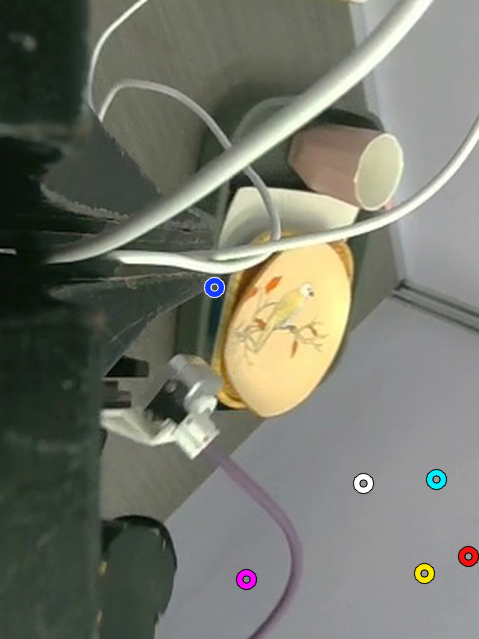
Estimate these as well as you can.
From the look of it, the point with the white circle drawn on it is 84.3 centimetres from the camera.
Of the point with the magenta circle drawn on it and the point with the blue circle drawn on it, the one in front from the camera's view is the point with the blue circle drawn on it.
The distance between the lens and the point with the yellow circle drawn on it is 74.5 centimetres.
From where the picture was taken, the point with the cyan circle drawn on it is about 81.8 centimetres away.
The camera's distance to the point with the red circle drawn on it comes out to 74.1 centimetres.
